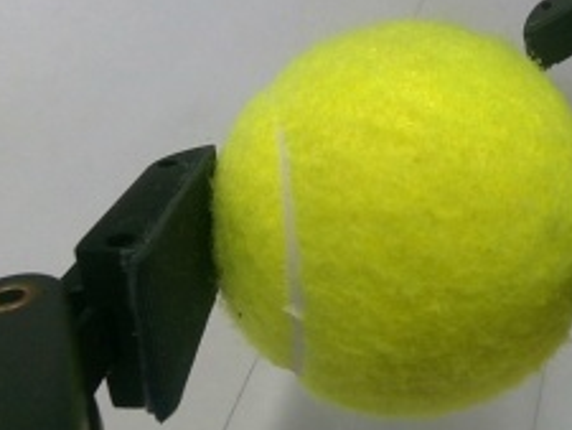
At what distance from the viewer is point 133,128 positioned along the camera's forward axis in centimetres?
22.2

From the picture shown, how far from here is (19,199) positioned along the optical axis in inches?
8.00

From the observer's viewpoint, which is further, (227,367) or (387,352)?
(227,367)

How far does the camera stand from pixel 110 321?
8.1 centimetres

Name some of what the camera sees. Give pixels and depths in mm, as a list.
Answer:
- tennis ball [410,215]: 77 mm

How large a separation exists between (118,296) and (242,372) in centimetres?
10.5

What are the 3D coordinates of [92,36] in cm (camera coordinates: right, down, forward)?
(-7.9, -7.4, 24.5)

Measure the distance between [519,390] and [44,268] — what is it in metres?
0.162

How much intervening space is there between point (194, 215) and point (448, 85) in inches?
1.85

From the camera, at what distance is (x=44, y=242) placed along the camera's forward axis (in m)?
0.195

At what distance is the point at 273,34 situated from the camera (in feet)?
0.837

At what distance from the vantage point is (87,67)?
236mm

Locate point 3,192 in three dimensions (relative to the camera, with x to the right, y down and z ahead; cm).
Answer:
(-9.5, -0.8, 20.4)

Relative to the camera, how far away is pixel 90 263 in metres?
0.079

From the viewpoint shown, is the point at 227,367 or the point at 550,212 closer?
the point at 550,212

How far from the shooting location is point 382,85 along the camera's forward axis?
82mm

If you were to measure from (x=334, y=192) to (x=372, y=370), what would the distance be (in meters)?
0.028

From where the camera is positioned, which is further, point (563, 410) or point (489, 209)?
point (563, 410)
